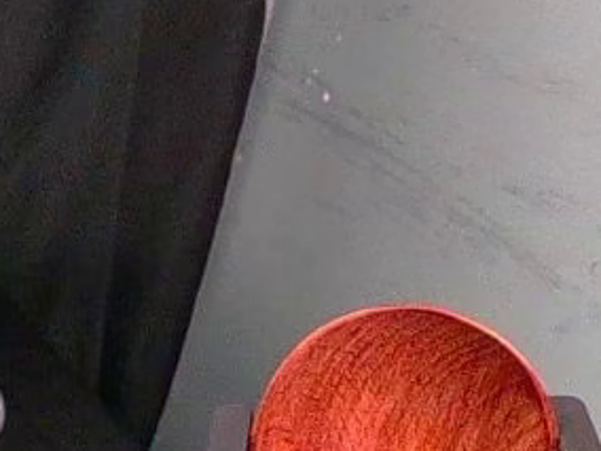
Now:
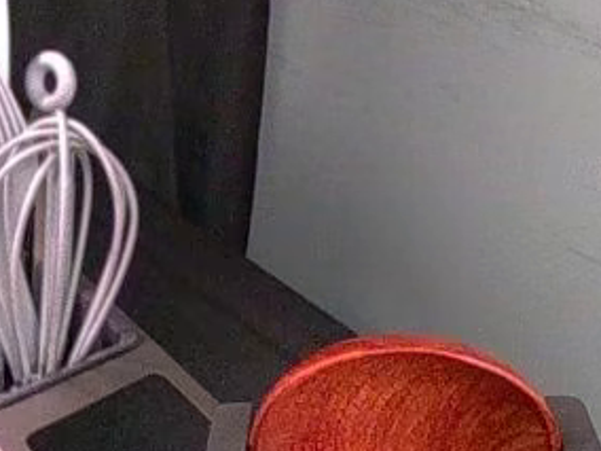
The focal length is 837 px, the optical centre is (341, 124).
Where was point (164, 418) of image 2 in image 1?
out of view
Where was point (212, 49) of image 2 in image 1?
[165, 201]
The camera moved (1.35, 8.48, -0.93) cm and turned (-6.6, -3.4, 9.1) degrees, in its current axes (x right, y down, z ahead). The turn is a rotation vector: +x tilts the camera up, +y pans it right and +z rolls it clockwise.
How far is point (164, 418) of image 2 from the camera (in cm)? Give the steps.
Same point in image 1: out of view, so can't triangulate
Depth by eye ≈ 24.7 cm
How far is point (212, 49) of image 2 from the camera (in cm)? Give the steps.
Same point in image 1: (165, 201)
Lens distortion: small
Without the rotation = (165, 201) rotated by (6.6, 3.4, -9.1) degrees = (224, 127)
Disparity in y = 127 - 49 = 78 px
Pixels from centre = 127 - 124 = 3 px
Depth = (focal length × move down - pixels from centre × move ahead) / disparity = (837 × 8.48 - 3 × (-0.93)) / 78 = (7097.76 - (-2.79)) / 78 = 7100.55 / 78 = 91.0 cm
